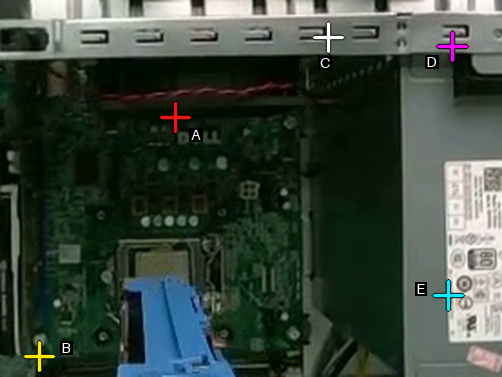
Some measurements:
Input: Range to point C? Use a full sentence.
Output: In this image, the depth of point C is roughly 298 mm.
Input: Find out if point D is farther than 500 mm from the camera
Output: No
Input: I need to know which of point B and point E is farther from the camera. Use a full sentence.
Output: Checking point B against point E, the farther from the camera turns out to be point B.
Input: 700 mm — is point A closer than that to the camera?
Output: Yes
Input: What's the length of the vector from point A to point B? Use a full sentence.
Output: The real-world distance between point A and point B is approximately 169 mm.
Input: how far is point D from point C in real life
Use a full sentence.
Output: Measured point to point, point C and point D are 52 mm apart.
